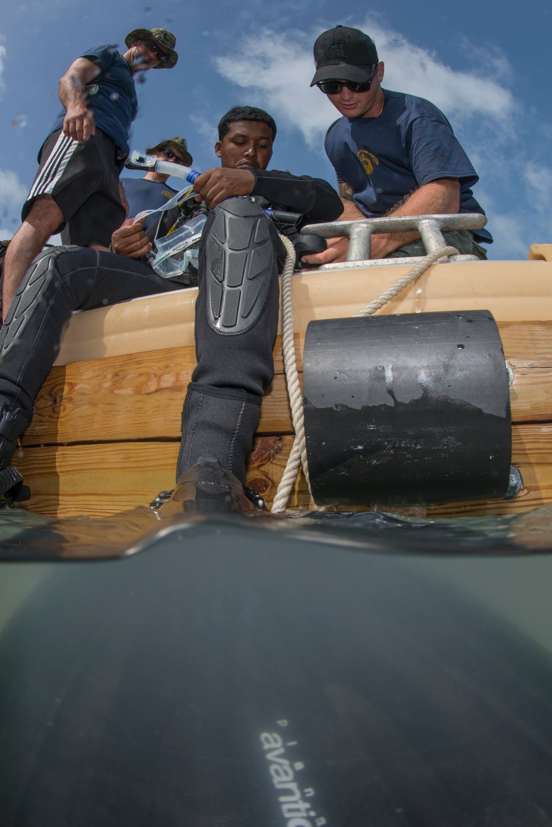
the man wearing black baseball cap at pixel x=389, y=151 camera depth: 2.52 m.
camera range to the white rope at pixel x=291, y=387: 1.39 m.
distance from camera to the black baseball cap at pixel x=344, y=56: 2.52 m.
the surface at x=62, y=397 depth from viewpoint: 1.66 m.
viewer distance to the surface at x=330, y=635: 1.04 m.
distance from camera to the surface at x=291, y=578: 1.00 m.
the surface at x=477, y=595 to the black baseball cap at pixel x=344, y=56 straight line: 2.08 m.
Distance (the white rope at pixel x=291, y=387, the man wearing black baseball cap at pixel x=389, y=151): 1.46 m.
